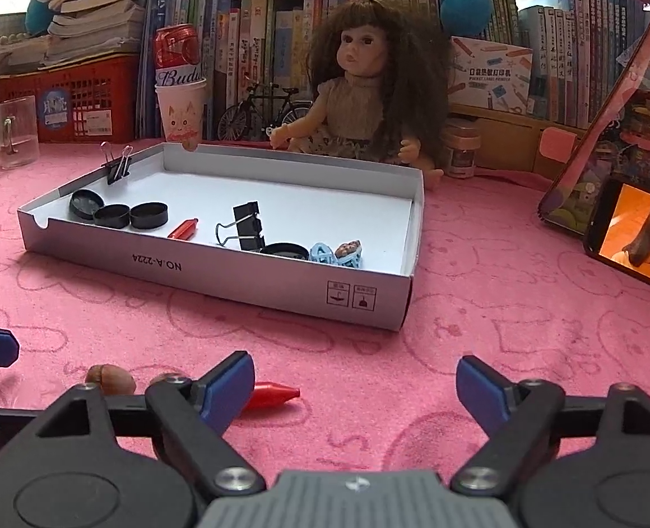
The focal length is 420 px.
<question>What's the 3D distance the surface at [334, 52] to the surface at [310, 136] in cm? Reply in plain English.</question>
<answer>Approximately 11.2cm.</answer>
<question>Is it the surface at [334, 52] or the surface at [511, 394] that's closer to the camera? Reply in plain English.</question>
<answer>It's the surface at [511, 394].</answer>
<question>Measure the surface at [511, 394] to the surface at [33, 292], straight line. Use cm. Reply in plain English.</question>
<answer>Somewhere around 28.3cm.</answer>
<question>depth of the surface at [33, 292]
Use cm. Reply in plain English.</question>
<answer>Maybe 23.4cm.</answer>
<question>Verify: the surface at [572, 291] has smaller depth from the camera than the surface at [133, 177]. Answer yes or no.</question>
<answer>Yes.</answer>
